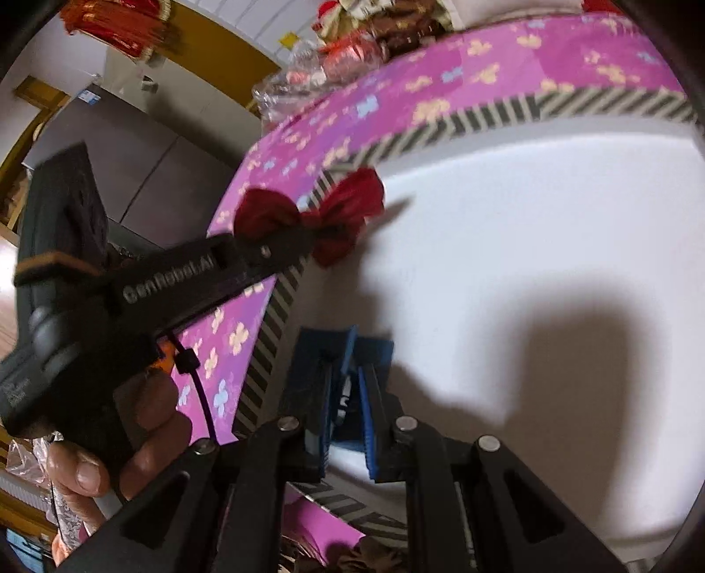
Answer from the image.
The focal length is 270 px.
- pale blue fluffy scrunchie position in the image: Can't see any pale blue fluffy scrunchie
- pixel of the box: column 529, row 247
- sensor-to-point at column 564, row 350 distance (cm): 8.3
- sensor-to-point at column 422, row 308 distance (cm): 14.2
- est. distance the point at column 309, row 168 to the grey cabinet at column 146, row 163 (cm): 107.3
